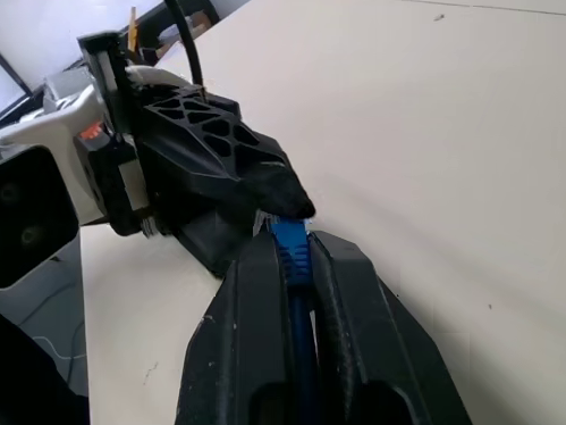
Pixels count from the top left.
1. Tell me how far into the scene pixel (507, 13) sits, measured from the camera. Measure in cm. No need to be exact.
32 centimetres
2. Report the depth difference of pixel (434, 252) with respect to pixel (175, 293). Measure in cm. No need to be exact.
-6 centimetres
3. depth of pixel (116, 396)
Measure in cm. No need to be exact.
24 centimetres
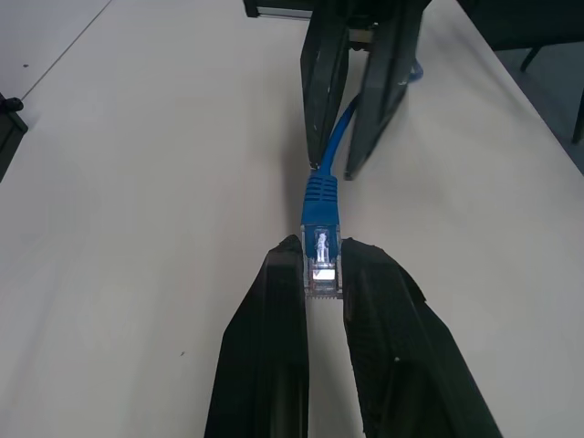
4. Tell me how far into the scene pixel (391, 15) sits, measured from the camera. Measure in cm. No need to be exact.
12 centimetres
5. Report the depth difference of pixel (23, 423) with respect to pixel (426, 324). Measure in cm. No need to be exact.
7 centimetres
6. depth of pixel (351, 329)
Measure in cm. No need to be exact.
8 centimetres
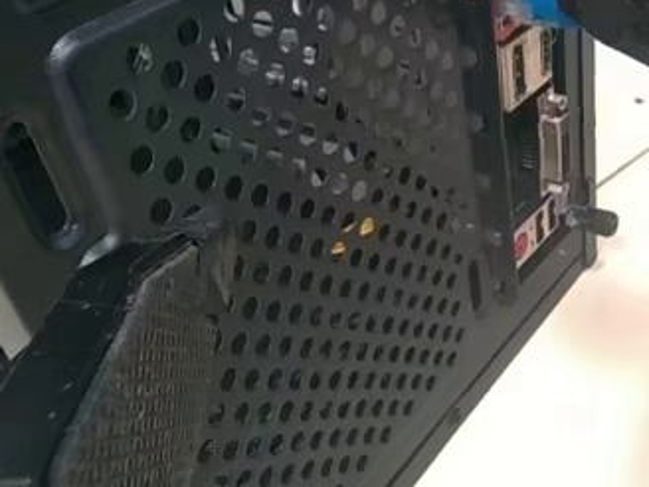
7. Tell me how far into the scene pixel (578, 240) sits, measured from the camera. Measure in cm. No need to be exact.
28 centimetres
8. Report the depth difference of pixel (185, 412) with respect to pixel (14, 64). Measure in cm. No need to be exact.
-3 centimetres
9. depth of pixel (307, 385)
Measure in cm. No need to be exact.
18 centimetres
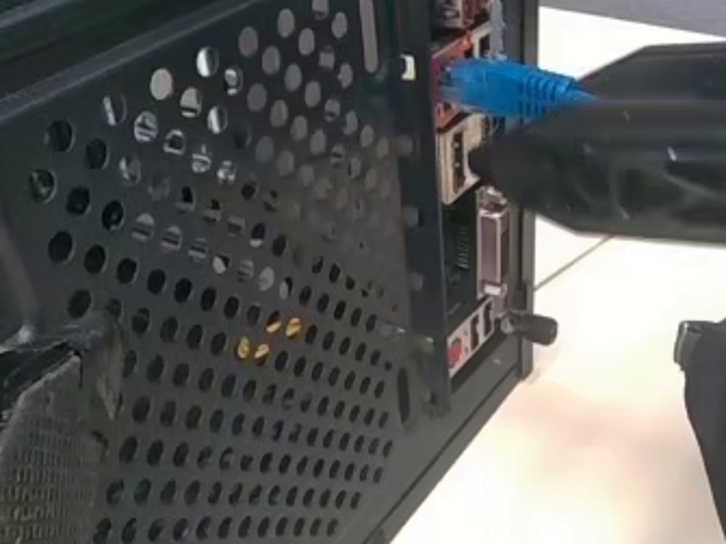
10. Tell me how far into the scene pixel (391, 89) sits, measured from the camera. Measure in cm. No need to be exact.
19 centimetres
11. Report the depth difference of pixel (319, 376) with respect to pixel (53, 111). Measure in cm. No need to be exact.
7 centimetres
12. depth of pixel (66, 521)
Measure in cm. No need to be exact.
8 centimetres
